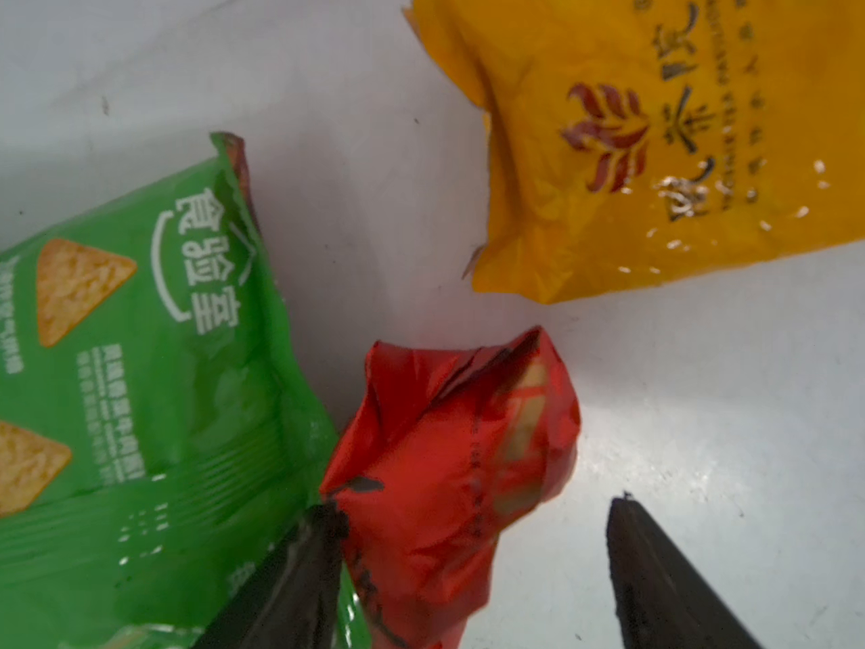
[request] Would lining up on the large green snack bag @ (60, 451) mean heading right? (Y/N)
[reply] N
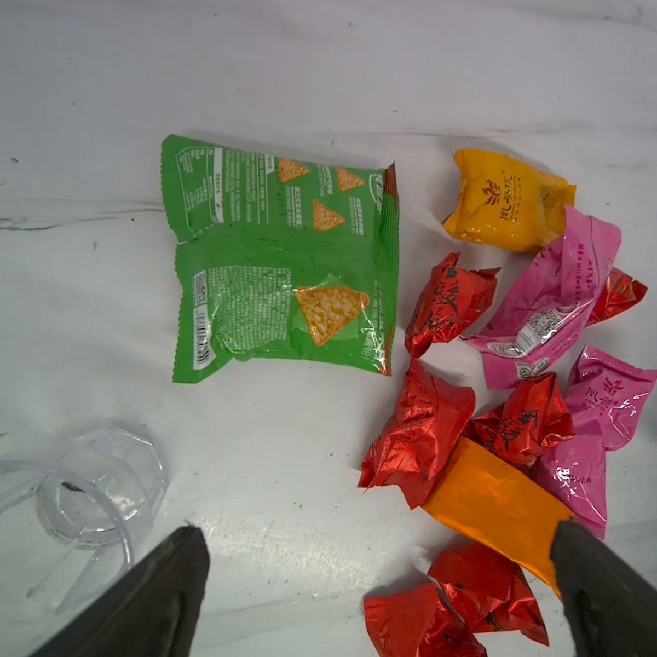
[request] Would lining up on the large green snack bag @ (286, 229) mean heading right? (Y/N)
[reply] N
